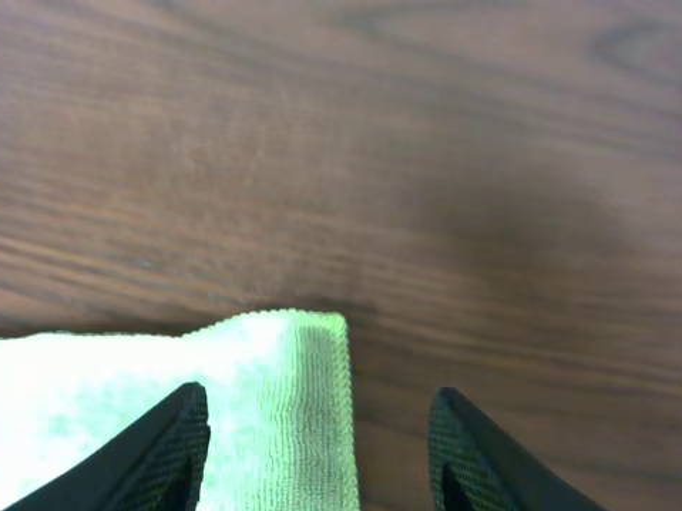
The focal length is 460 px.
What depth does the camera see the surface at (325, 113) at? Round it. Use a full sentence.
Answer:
Relative to the camera, the surface at (325, 113) sits at a depth of 0.21 m.
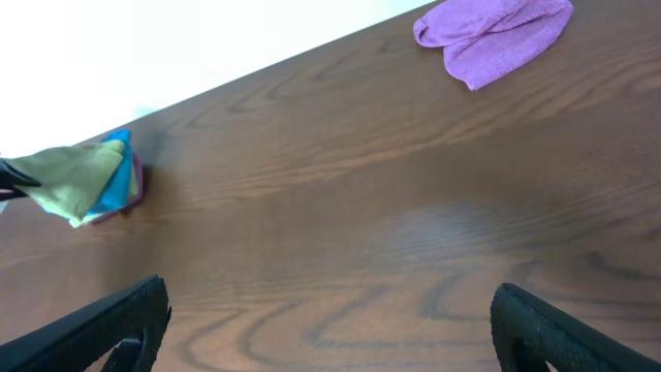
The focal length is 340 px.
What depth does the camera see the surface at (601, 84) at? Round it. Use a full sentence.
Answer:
Relative to the camera, the surface at (601, 84) sits at a depth of 0.42 m.
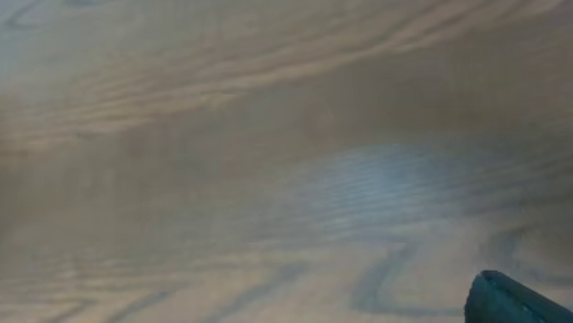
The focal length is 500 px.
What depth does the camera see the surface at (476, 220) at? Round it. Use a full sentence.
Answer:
Relative to the camera, the surface at (476, 220) sits at a depth of 0.39 m.
